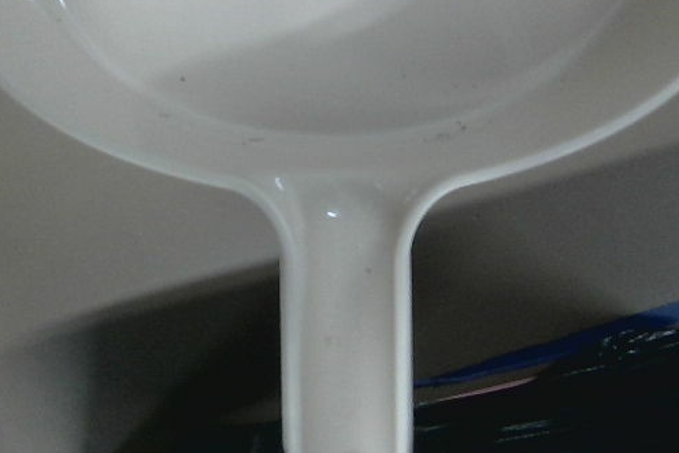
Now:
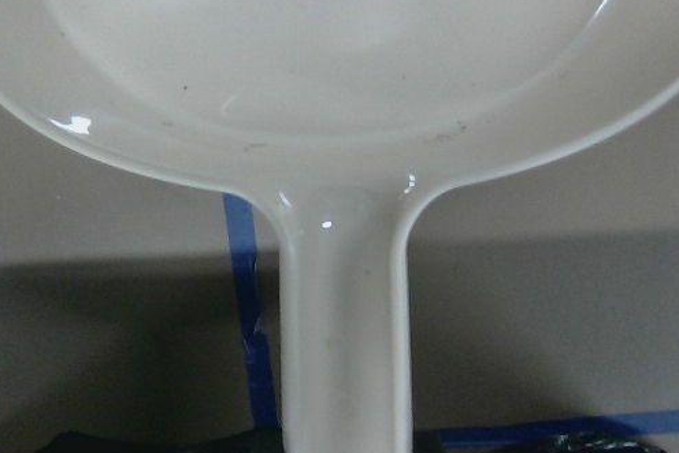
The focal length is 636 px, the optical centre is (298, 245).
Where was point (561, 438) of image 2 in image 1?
[606, 340]
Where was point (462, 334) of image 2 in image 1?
[498, 271]
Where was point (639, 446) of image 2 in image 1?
[678, 333]
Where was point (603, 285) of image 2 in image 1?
[609, 200]
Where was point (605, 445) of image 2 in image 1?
[646, 338]
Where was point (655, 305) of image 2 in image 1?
[660, 207]
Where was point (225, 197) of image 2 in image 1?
hidden
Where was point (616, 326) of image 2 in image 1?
[631, 233]
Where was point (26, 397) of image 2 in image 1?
[149, 405]
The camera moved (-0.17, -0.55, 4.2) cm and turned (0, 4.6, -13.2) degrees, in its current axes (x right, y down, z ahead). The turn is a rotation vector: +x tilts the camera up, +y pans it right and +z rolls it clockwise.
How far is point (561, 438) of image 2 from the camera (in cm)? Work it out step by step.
Match in image 1: (606, 340)
Lens distortion: small
Without the rotation = (606, 340) rotated by (0, -4.6, 13.2) degrees = (517, 397)
Disparity in x = 517 - 561 = -44 px
Pixels from centre = 517 - 298 = 219 px
Depth = (focal length * move right - pixels from centre * move ahead) / disparity = (636 * (-0.17) - 219 * 4.2) / (-44) = (-108.12 - 919.8) / (-44) = -1027.92 / (-44) = 23.4 cm
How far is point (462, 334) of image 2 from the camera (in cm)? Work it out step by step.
Match in image 1: (498, 271)
Lens distortion: small
Without the rotation = (498, 271) rotated by (0, -4.6, 13.2) degrees = (433, 309)
Disparity in x = 433 - 462 = -29 px
Pixels from centre = 433 - 298 = 135 px
Depth = (focal length * move right - pixels from centre * move ahead) / disparity = (636 * (-0.17) - 135 * 4.2) / (-29) = (-108.12 - 567) / (-29) = -675.12 / (-29) = 23.3 cm
